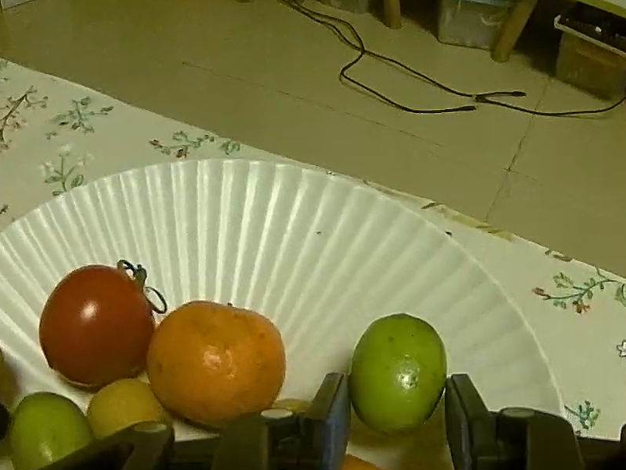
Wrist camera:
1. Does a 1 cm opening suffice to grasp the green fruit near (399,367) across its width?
no
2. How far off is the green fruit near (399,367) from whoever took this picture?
14.2 cm
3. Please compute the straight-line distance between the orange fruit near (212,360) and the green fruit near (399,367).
5.5 cm
